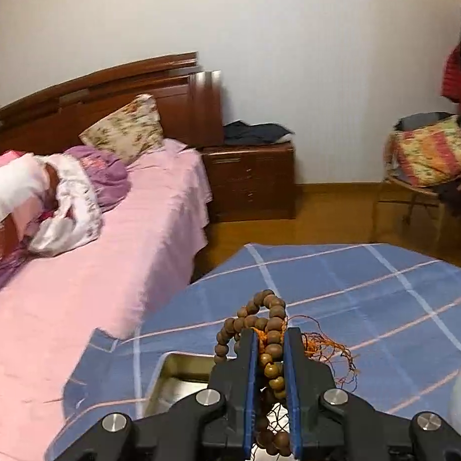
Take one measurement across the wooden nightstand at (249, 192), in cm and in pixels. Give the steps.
Actual size ≈ 44.3 cm
Endpoints: (247, 146), (251, 219)
Size in pixels = sqrt((251 - 247)^2 + (219 - 146)^2) = 73 px
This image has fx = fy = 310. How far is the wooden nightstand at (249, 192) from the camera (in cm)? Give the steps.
Distance = focal length * actual size / size in pixels = 310 * 44.3 / 73 = 188.1 cm
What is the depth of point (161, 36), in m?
1.520
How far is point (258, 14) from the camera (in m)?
1.515
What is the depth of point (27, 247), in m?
0.754
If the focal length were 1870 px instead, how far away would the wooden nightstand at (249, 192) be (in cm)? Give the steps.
Distance = focal length * actual size / size in pixels = 1870 * 44.3 / 73 = 1134.8 cm
